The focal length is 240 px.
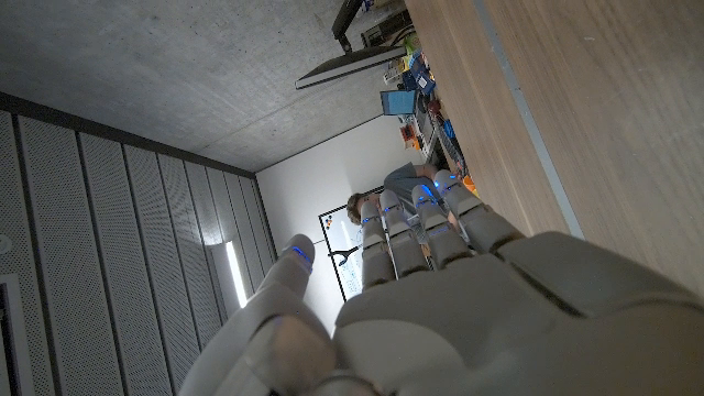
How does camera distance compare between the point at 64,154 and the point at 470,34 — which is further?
the point at 64,154

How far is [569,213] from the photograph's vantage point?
26.0 centimetres

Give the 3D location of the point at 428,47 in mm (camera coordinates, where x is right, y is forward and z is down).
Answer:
(164, 530, -325)

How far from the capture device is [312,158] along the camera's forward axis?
8.595 ft

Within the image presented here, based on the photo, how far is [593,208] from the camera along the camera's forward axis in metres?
0.225

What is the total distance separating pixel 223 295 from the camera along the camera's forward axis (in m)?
1.828

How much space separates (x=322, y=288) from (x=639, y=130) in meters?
2.621

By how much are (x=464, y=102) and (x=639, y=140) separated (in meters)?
0.303

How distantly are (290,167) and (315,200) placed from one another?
0.425m

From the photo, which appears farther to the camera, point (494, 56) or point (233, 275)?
point (233, 275)

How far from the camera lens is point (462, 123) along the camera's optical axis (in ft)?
1.582

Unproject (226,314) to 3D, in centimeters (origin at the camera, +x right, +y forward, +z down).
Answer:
(-94.5, 181.2, 70.9)

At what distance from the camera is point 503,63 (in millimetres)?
287

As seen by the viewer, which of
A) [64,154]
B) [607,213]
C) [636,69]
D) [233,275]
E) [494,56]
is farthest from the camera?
[233,275]

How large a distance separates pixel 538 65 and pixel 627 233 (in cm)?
15.6

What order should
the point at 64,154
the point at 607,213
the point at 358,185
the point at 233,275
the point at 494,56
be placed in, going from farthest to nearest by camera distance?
the point at 358,185
the point at 233,275
the point at 64,154
the point at 494,56
the point at 607,213

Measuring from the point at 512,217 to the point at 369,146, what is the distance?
2.252 meters

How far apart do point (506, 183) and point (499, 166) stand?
0.026 metres

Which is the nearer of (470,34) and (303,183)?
(470,34)

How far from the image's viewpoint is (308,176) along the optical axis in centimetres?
263.2

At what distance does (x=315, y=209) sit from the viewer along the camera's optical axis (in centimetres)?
263.7

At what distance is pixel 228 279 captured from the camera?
183.3 cm

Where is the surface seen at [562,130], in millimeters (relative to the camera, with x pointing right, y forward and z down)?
(198, 231, -70)
